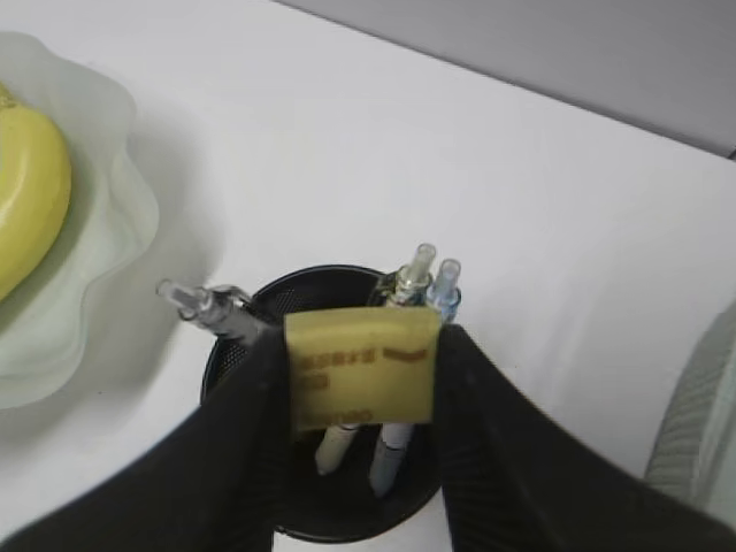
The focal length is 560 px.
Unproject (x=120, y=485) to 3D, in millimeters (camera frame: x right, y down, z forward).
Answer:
(-29, 27, 66)

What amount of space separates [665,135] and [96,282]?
0.301 m

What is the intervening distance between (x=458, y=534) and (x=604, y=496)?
0.041 meters

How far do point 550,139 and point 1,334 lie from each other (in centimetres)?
29.4

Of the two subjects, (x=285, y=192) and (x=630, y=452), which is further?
(x=285, y=192)

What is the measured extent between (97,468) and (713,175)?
33.5 centimetres

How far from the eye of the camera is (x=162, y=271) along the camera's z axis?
0.288 metres

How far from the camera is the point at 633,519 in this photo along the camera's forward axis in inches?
2.35

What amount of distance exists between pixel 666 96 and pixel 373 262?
6.67 inches

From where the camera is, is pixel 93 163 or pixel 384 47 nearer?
pixel 93 163

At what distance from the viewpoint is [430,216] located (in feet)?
0.960

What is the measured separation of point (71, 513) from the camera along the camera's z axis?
6.0cm

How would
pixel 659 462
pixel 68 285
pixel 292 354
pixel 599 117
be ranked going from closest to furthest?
pixel 292 354 → pixel 659 462 → pixel 68 285 → pixel 599 117

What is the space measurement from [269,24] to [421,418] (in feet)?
0.962

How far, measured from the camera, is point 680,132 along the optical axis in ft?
0.990

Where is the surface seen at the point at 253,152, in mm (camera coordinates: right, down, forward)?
(-64, -56, 310)

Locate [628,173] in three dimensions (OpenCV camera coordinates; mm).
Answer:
(135, -43, 296)

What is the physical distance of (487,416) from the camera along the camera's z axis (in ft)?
0.276

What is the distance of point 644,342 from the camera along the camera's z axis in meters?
0.265

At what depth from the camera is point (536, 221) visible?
0.938 ft

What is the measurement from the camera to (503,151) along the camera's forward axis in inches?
11.88

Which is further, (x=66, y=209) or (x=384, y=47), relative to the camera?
(x=384, y=47)

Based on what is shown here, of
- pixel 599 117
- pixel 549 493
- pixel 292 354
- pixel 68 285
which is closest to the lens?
pixel 549 493
